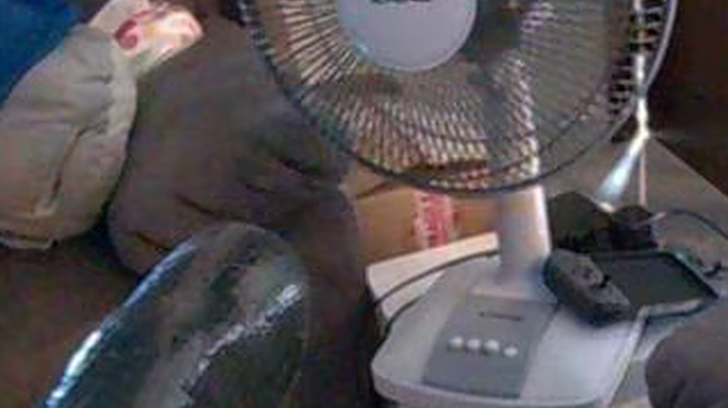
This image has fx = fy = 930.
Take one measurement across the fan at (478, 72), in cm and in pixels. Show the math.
Actual span ≈ 31.0 cm
Edges: (272, 72), (653, 72)
Span in the image = 653 - 272 = 381 px
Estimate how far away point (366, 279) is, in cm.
108.7
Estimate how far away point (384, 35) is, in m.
0.64
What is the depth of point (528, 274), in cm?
91.9
